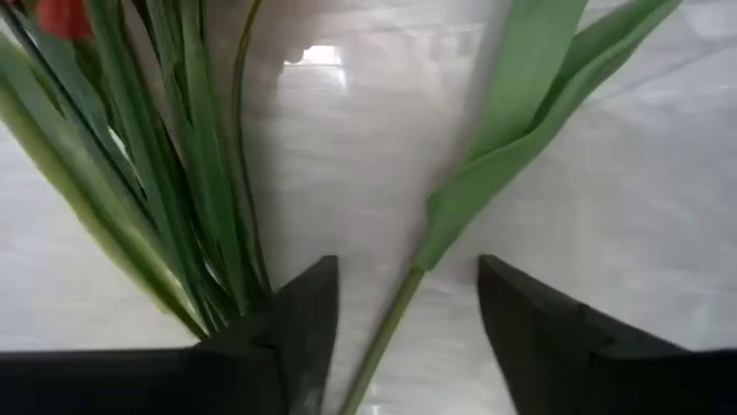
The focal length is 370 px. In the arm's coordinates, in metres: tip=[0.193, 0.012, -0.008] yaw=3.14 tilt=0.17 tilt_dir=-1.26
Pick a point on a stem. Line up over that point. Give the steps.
Stem: pixel (410, 283)
Where the gripper would land: (409, 272)
Error right in the picture ≈ 0.000 m
Error up in the picture ≈ -0.003 m
Picture right, in the arm's axes = (cos(yaw), sin(yaw)) = (cos(3.14), sin(3.14)) = (-1.000, 0.002)
Picture up, in the arm's axes = (-sin(yaw), cos(yaw)) = (-0.002, -1.000)
Move = error right × picture right + error up × picture up = 0.000 × (-1.000, 0.002) + (-0.003) × (-0.002, -1.000) = (0.000, 0.003) m
New position = tip + move = (0.193, 0.012) + (0.000, 0.003) = (0.193, 0.015) m
Length of the move = √(0.000² + 0.003²) = 0.003 m
Lined up already (within 0.02 m)? 0.003 < 0.02, so yes
